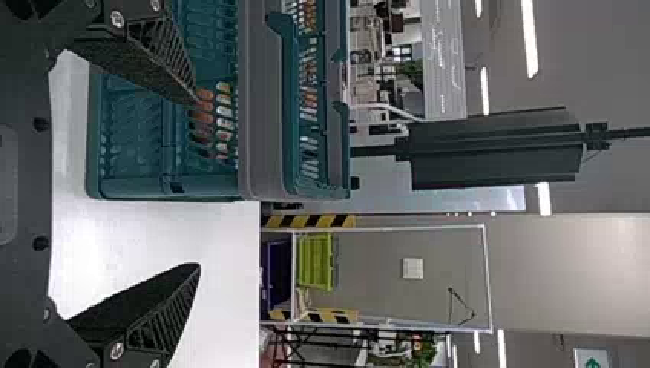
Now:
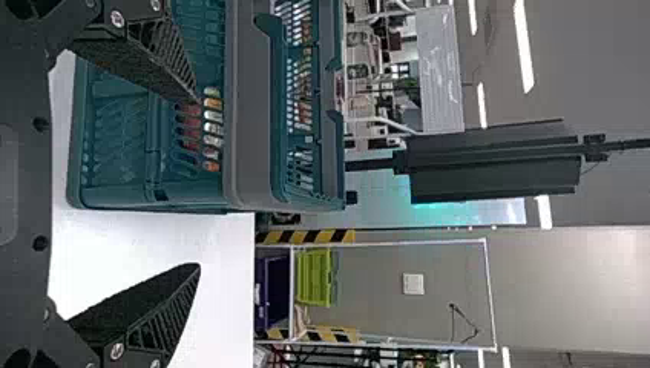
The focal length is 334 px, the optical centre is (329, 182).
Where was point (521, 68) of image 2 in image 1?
[526, 51]
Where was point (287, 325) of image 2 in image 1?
[289, 307]
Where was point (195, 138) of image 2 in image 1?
[208, 133]
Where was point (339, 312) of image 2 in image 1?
[340, 295]
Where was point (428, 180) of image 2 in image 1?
[430, 167]
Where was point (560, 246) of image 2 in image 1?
[559, 232]
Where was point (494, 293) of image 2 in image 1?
[491, 278]
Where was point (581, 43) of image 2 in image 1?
[588, 27]
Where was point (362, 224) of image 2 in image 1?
[363, 210]
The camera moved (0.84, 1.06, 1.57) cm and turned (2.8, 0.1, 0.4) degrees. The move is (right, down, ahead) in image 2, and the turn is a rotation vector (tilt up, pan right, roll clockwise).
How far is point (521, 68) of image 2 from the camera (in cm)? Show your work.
Same point in image 1: (526, 51)
Lens distortion: small
Corrected for the turn = (526, 51) rotated by (-2.8, -0.1, -0.4) degrees = (521, 68)
Shift in x = 521 - 521 = 0 px, too small to triangulate
Estimated depth ≈ 413.0 cm
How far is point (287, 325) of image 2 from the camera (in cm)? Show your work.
Same point in image 1: (289, 307)
Lens distortion: small
Corrected for the turn = (289, 307) rotated by (-2.8, -0.1, -0.4) degrees = (289, 326)
Shift in x = 289 - 287 = 2 px, too small to triangulate
Estimated depth ≈ 198.2 cm
